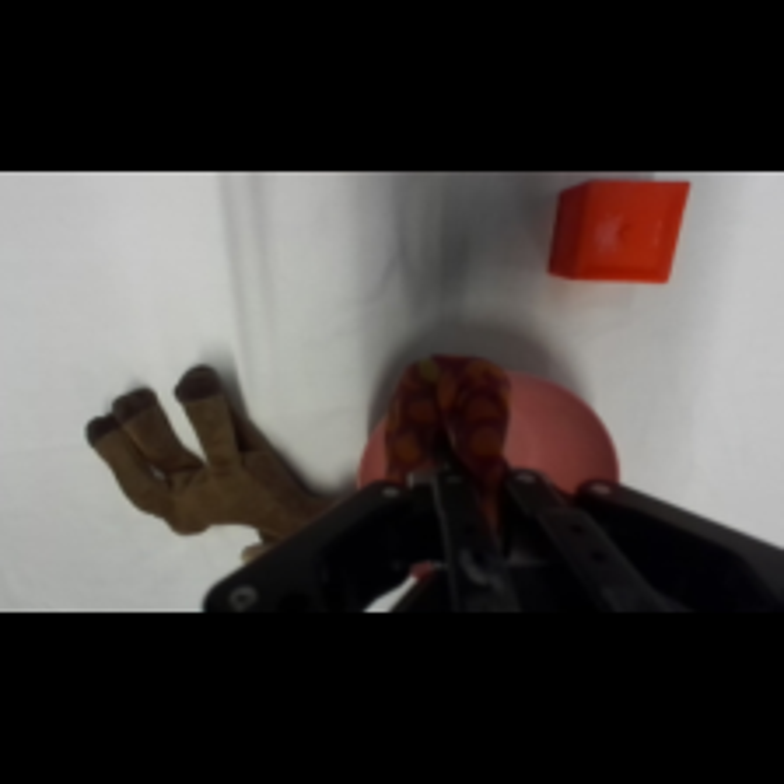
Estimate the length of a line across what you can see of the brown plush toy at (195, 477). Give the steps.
Actual span ~ 10.0 cm
Edge pixels: (154, 514), (250, 428)
Apparent span = sqrt((250 - 154)**2 + (514 - 428)**2) = 129 px
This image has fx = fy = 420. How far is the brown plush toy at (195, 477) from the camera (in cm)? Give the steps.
Depth = focal length * actual span / apparent span = 420 * 10.0 / 129 = 32.6 cm
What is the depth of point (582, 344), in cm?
31.8
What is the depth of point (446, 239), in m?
0.302
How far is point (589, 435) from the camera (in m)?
0.289
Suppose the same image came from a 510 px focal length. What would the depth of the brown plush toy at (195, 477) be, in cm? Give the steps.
Depth = focal length * actual span / apparent span = 510 * 10.0 / 129 = 39.5 cm
